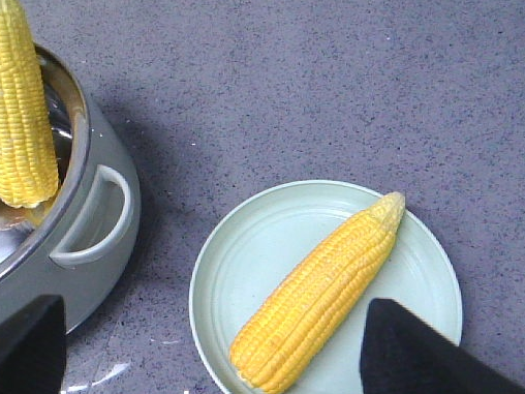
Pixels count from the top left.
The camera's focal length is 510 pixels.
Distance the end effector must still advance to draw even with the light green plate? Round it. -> Roughly 11 inches.
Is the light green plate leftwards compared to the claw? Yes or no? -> no
